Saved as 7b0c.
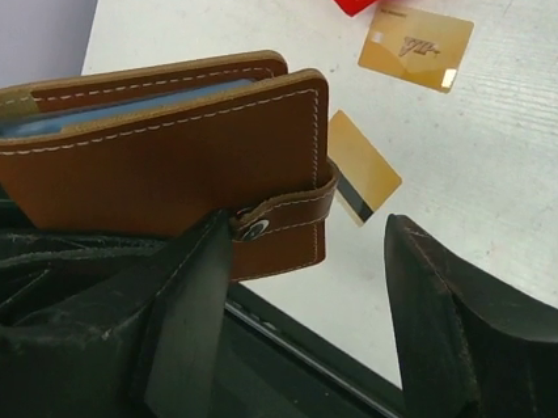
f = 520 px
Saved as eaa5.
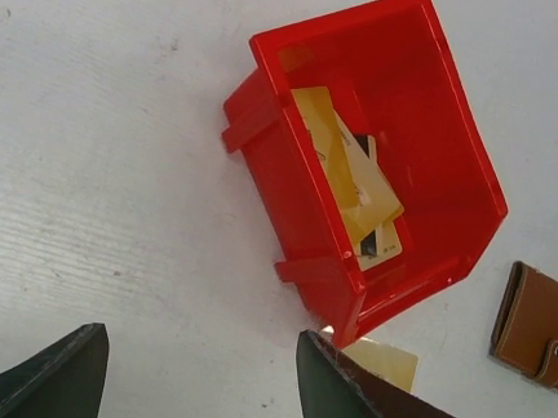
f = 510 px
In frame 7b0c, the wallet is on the left.
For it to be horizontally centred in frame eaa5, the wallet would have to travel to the left.
